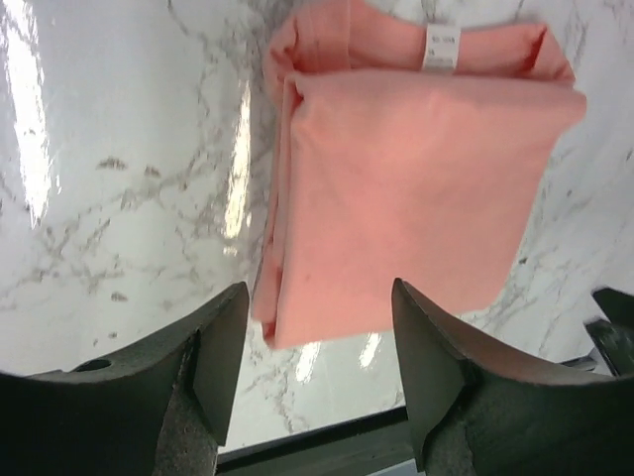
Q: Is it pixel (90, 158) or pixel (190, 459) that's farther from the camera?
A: Pixel (90, 158)
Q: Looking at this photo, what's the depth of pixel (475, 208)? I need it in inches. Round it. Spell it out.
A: Eleven inches
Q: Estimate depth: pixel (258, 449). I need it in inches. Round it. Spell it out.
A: Seventeen inches
